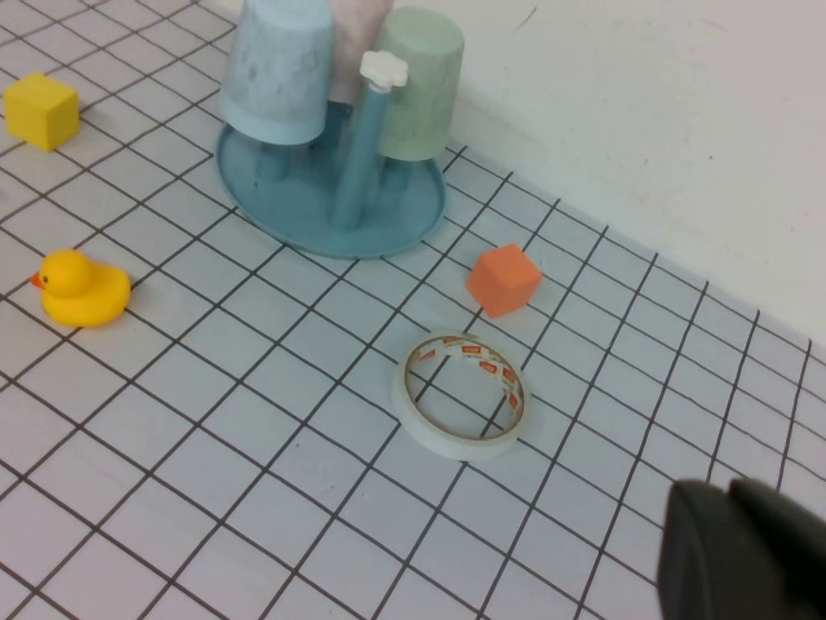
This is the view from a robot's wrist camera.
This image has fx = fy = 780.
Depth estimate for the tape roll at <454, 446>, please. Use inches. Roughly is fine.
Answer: I'd say 19 in.
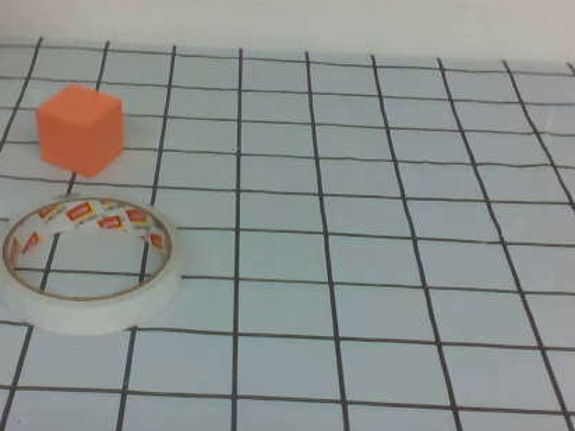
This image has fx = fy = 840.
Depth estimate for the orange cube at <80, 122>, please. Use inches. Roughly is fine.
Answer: I'd say 19 in.
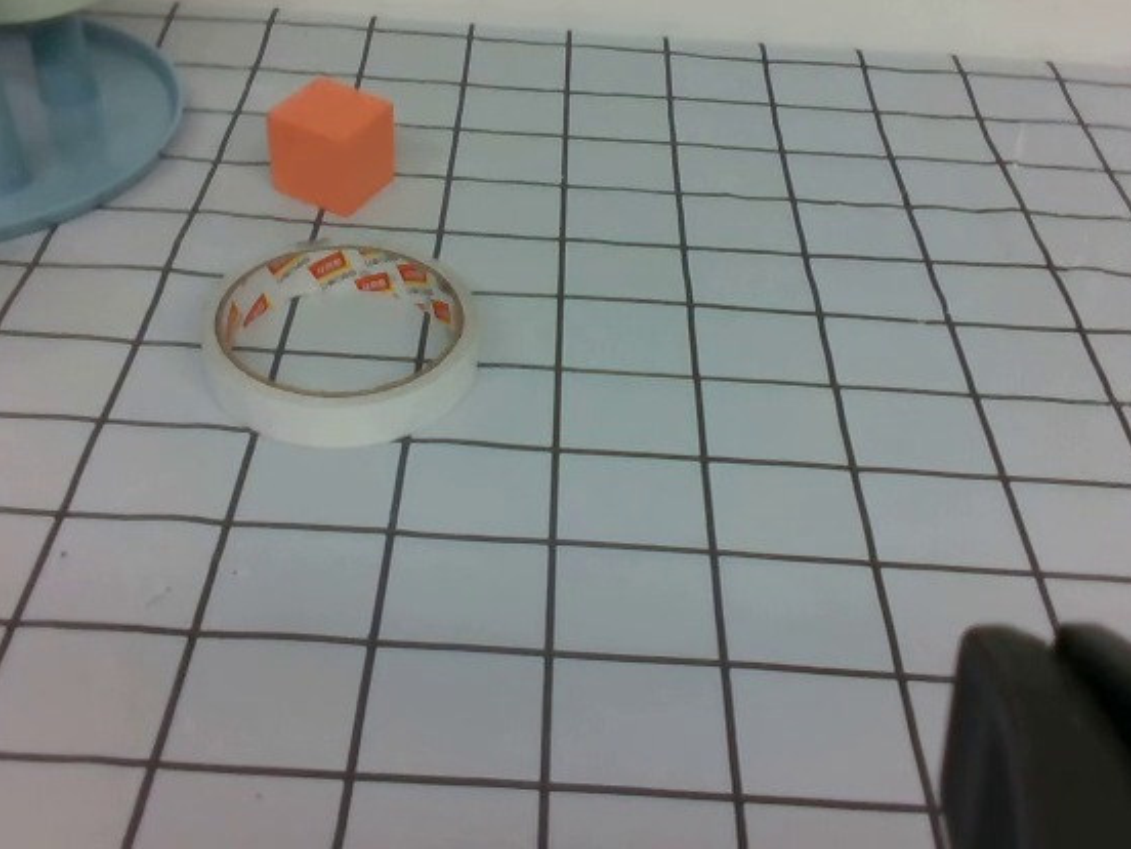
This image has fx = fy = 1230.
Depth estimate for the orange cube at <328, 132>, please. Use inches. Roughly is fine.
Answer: I'd say 19 in.
